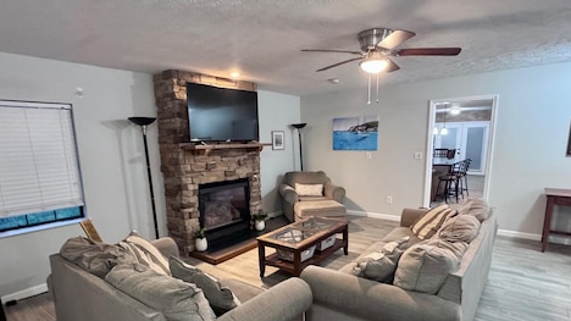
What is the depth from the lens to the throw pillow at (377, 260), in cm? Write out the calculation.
Edge pixels: (408, 236), (384, 283)
Physical size parallel to the image plane ~ 31.7 cm
Size in pixels = sqrt((408 - 384)**2 + (283 - 236)**2) = 53 px
Focal length ~ 310 px
Depth = focal length * physical size / size in pixels = 310 * 31.7 / 53 = 185.4 cm
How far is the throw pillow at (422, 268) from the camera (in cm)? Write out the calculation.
Edge pixels: (396, 268), (458, 268)
Physical size parallel to the image plane ~ 34.2 cm
Size in pixels = 458 - 396 = 62 px
Depth = focal length * physical size / size in pixels = 310 * 34.2 / 62 = 171.0 cm
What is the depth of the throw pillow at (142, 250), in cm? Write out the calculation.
Edge pixels: (127, 235), (170, 275)
Physical size parallel to the image plane ~ 37.6 cm
Size in pixels = sqrt((170 - 127)**2 + (275 - 235)**2) = 59 px
Depth = focal length * physical size / size in pixels = 310 * 37.6 / 59 = 197.6 cm
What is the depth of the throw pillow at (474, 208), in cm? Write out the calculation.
Edge pixels: (460, 203), (489, 214)
Physical size parallel to the image plane ~ 29.2 cm
Size in pixels = sqrt((489 - 460)**2 + (214 - 203)**2) = 31 px
Depth = focal length * physical size / size in pixels = 310 * 29.2 / 31 = 292.0 cm
